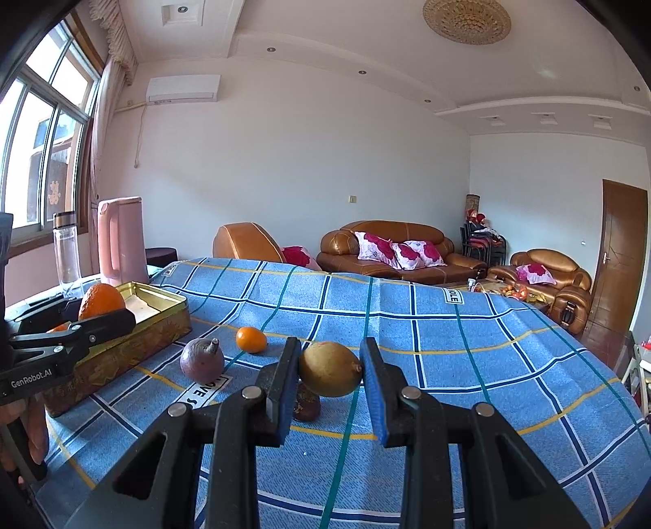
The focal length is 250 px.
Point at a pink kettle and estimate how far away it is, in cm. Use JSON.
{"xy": [119, 239], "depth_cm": 40.0}
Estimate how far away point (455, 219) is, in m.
3.859
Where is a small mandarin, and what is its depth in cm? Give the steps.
Location: (250, 339)
Opposite edges: (247, 353), (255, 327)
Apparent span = √((255 − 247)² + (353 − 327)²) = 27 px
Real span ≈ 3.5 cm
Distance = focal length × real span / apparent span = 250 × 3.5 / 27 = 32.4 cm
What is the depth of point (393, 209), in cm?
322.9
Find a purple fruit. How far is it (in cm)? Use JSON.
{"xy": [202, 360], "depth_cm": 22.4}
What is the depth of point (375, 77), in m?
2.413
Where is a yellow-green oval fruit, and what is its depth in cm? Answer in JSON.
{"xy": [331, 376], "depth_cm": 9.9}
